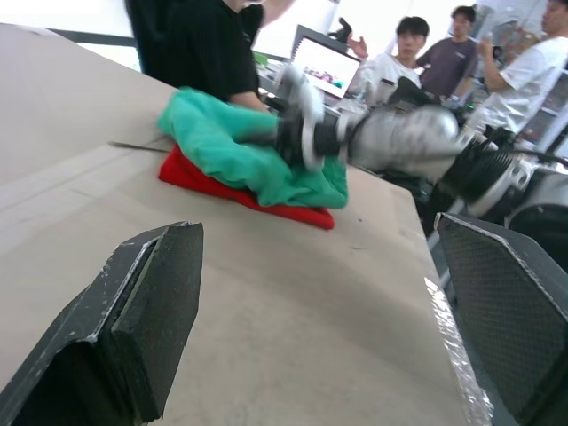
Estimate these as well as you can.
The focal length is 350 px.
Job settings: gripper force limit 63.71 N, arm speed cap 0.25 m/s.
- The point at 232,145 closer than the point at 416,349? True or false?
- False.
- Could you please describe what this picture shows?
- A robot arm, blurred by motion, reaches over green and red cloth on a table, with several people in the background and dark gripper jaws in the foreground.
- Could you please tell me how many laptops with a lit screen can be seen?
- There is one laptop with a lit screen.
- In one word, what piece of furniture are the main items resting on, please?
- Table
- The point at 224,275 vs the t-shirt at 232,190, which is nearer the lens?
- The point at 224,275.
- Estimate the real-world distance between the point at 343,373 and the t-shirt at 232,190. I need it in millimeters. Don't use digits.
- Two hundred eighteen millimetres.
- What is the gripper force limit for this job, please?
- 63.71 N
